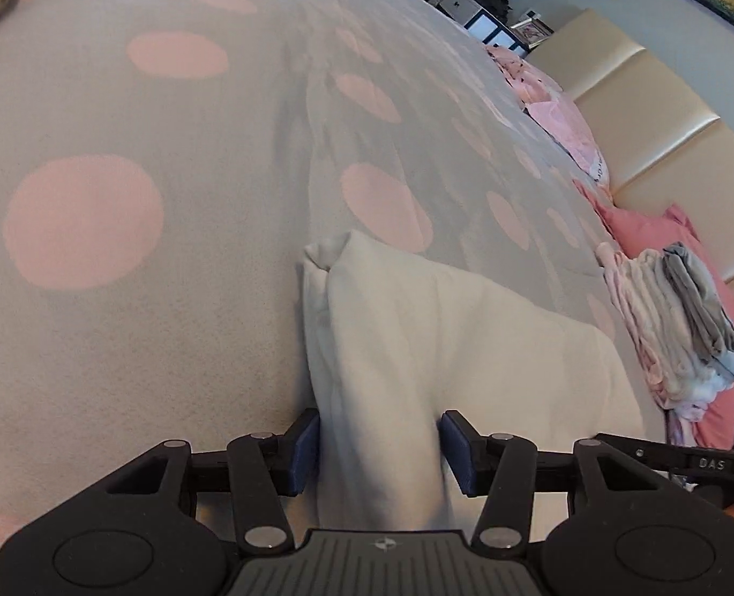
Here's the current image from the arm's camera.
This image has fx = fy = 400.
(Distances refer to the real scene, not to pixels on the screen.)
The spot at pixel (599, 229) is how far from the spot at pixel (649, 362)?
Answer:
around 309 millimeters
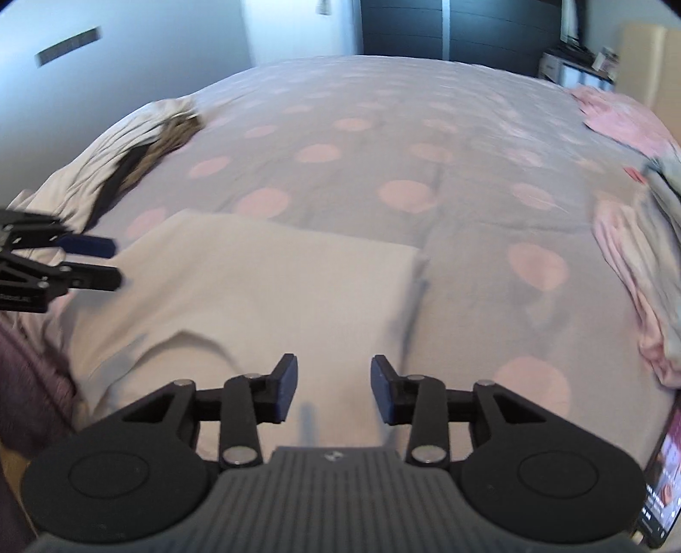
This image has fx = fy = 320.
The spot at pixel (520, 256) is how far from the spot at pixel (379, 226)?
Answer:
around 151 millimeters
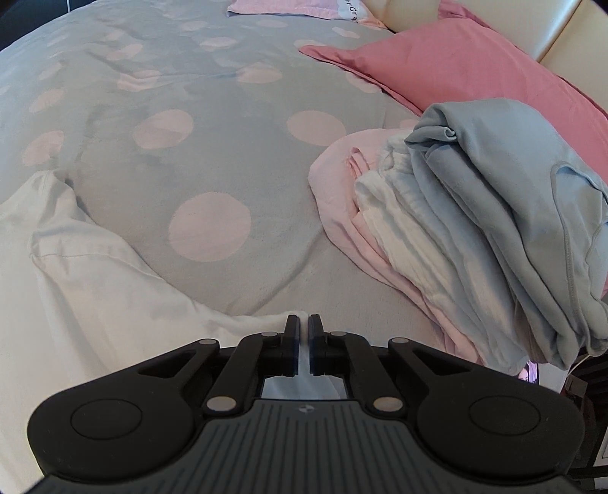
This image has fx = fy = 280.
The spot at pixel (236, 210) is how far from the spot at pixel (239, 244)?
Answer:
around 31 millimeters
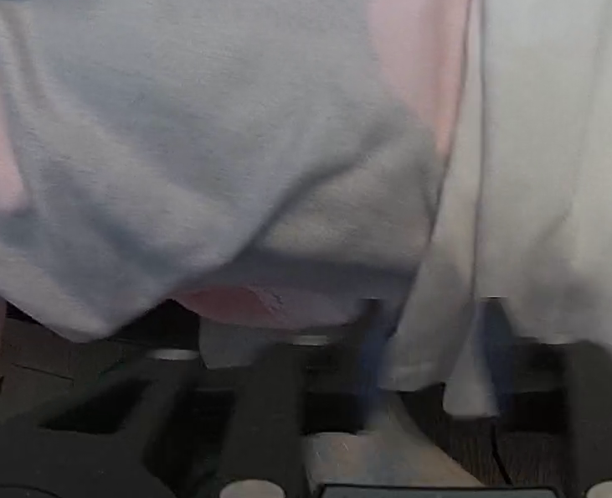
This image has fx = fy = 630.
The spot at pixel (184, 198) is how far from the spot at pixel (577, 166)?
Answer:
around 103 millimeters
